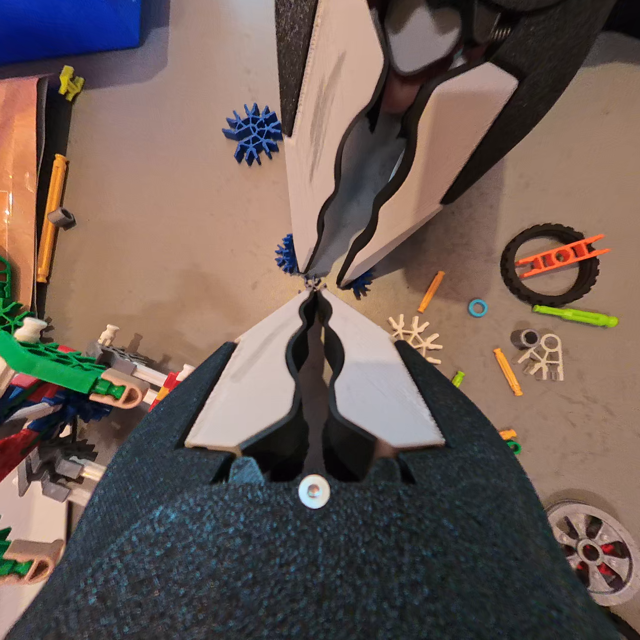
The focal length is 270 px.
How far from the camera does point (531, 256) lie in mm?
142

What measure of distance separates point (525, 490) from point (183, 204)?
0.206 metres

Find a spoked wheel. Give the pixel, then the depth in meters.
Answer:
(595, 550), 0.124 meters

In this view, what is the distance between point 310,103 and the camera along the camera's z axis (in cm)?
9.5

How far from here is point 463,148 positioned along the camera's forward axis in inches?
3.88

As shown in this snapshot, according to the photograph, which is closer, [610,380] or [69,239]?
[610,380]

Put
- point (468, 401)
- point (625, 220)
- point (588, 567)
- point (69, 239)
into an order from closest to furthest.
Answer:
point (468, 401) → point (588, 567) → point (625, 220) → point (69, 239)

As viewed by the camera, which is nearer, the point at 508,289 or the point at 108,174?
the point at 508,289

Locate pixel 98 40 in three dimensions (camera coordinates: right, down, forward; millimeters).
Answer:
(-151, -190, 183)

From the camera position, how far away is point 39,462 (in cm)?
12.0

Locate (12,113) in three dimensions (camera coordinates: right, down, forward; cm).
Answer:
(-19.3, -13.0, 16.9)

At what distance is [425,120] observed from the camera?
0.094m

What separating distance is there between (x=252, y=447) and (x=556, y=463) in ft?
0.525

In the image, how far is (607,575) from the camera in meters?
0.124

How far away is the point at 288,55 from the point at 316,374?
0.442ft

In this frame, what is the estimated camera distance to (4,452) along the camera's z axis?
10.7 cm

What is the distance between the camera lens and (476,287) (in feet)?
0.493

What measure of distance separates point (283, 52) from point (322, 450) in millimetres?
171
